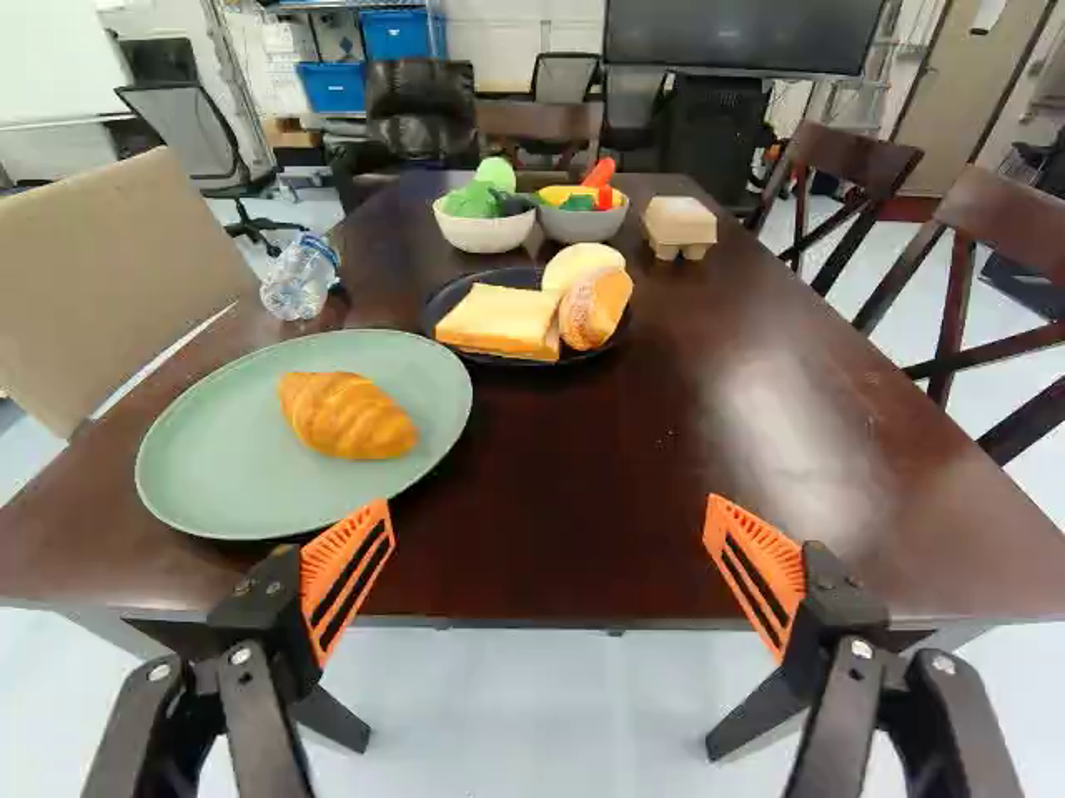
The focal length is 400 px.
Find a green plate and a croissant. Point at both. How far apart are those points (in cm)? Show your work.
Green plate: pixel (218, 458), depth ≈ 30.5 cm
Croissant: pixel (346, 418), depth ≈ 29.7 cm
Gap in the image plane ≈ 10.9 cm
Depth gap = 30.5 − 29.7 = 0.8 cm
Straight-line distance = √(gap in the image plane² + depth gap²) = √(10.9² + 0.8²) = 10.9 cm
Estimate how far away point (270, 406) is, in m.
0.350
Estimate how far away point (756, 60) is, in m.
2.633
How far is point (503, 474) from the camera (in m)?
0.307
